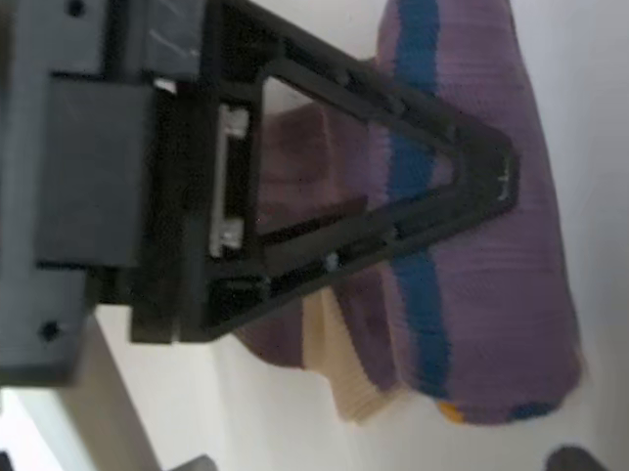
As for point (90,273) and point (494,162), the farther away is point (494,162).
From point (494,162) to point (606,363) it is 0.054 m.
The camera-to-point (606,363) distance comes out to 0.168 m.
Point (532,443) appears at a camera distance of 0.190 m.
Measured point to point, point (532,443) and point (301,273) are 0.089 m apart.
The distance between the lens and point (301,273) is 0.141 m.
